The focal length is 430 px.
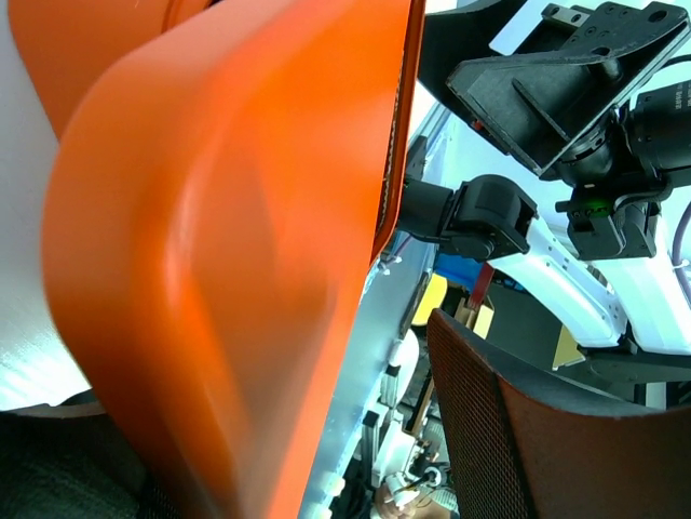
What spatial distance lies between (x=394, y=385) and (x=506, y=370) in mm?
871

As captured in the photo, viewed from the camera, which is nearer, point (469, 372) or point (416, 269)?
point (469, 372)

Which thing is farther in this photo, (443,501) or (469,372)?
(443,501)

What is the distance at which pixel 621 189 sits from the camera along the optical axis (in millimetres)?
328

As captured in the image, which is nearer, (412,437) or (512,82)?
(512,82)

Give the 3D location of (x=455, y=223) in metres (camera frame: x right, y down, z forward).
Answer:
(0.114, -0.040, 0.445)

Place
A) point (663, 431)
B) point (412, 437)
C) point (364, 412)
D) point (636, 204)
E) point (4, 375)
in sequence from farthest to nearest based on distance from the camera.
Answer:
point (412, 437), point (364, 412), point (636, 204), point (4, 375), point (663, 431)

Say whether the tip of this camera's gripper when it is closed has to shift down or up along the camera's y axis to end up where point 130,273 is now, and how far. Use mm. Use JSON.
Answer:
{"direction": "up", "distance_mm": 17}

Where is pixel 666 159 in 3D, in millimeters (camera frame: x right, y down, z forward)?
(218, -70, 286)

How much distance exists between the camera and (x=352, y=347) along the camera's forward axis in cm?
56.5

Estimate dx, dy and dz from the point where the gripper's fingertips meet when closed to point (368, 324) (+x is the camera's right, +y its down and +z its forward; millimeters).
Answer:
(35, 73, 465)

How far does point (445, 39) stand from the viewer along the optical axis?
288 millimetres

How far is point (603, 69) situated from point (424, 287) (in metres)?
0.804

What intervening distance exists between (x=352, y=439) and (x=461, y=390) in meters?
0.755

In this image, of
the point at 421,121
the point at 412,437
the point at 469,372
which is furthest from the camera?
the point at 412,437

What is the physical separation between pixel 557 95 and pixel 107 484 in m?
0.246

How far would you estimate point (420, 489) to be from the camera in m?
0.948

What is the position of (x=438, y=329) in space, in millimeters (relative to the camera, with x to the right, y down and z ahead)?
(27, 20, 126)

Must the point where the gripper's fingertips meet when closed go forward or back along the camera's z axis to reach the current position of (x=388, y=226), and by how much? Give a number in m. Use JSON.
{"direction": "forward", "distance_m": 0.153}

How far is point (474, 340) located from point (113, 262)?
8.6cm

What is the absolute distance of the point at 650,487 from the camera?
0.148 ft

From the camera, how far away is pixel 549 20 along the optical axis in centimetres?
28.1

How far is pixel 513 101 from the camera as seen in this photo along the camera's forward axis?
0.216 meters

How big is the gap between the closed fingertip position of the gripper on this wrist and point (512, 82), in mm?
150

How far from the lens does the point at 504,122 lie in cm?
22.2

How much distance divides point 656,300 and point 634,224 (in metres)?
0.121

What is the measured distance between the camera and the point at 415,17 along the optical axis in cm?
22.4
